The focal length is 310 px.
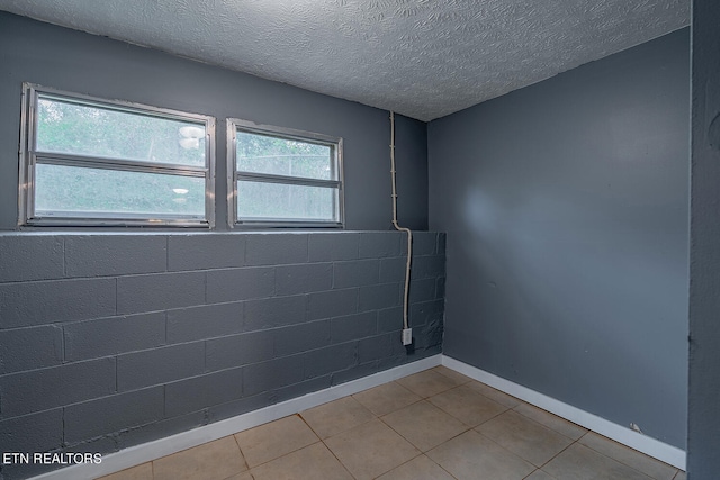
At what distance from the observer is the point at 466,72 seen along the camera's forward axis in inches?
84.1

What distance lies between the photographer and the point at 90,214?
1.73 meters

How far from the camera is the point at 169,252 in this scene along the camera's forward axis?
1.74 metres

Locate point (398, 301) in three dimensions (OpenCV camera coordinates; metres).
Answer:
(0.33, 0.53, 2.67)

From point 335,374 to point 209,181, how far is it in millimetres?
1647

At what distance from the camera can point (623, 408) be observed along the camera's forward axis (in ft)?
6.17

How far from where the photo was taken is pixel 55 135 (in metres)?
1.67

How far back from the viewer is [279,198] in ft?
7.72

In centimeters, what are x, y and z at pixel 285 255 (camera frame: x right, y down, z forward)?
(-51, 11, 212)

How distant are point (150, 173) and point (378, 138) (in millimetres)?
1766

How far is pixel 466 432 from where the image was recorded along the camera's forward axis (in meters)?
1.97

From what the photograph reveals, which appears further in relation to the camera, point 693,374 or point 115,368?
point 115,368

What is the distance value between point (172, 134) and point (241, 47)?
0.68 m

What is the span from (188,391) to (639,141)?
3020 millimetres

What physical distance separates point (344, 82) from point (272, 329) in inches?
72.1

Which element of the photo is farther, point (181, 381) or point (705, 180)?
point (181, 381)

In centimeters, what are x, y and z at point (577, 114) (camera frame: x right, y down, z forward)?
(146, -84, 208)

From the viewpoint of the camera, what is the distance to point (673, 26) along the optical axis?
165 centimetres

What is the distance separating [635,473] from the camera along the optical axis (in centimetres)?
163

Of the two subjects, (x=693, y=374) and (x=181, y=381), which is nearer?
(x=693, y=374)

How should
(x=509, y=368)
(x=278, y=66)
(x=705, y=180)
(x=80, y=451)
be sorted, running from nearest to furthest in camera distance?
1. (x=705, y=180)
2. (x=80, y=451)
3. (x=278, y=66)
4. (x=509, y=368)

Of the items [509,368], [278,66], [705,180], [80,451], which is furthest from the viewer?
[509,368]

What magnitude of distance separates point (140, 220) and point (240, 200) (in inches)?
23.5
